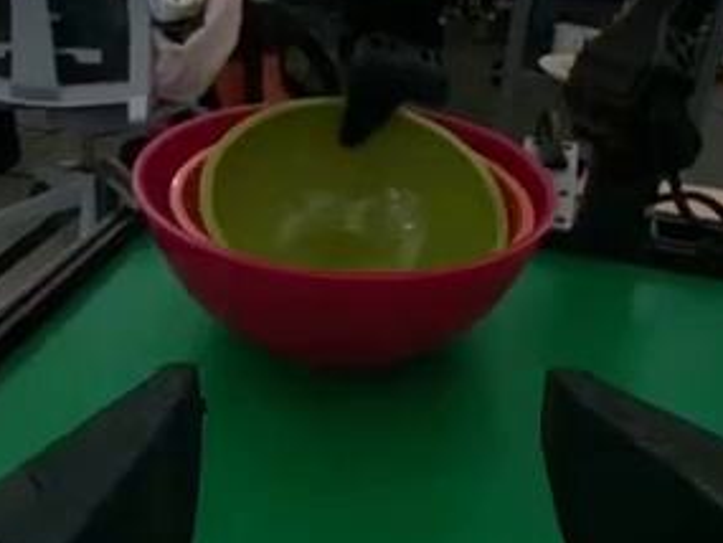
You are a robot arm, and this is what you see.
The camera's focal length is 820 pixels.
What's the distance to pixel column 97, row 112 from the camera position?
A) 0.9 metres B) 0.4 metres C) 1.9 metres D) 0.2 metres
C
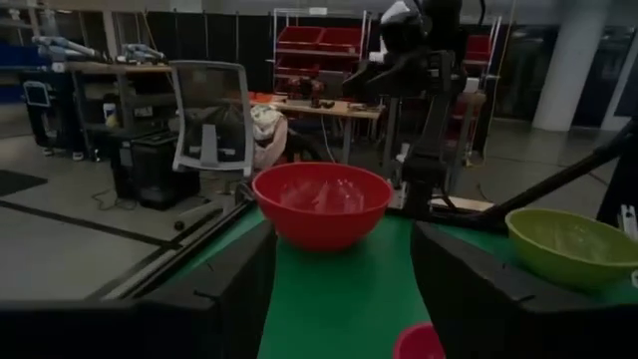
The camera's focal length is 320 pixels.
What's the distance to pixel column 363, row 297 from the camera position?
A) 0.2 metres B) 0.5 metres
B
